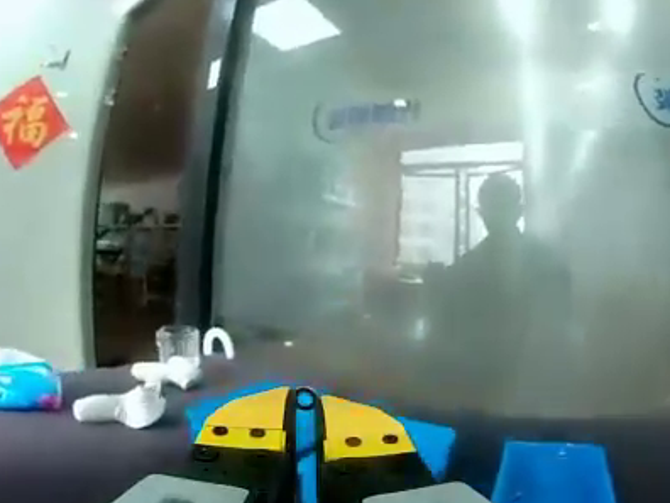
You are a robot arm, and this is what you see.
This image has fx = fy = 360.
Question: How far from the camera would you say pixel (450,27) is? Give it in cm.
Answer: 56.7

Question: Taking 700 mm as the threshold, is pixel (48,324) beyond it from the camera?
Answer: yes

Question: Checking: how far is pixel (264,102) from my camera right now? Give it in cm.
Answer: 80.8

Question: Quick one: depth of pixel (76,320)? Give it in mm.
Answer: 1338

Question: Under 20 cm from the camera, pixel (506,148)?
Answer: no

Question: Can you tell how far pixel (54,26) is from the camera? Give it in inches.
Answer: 41.4

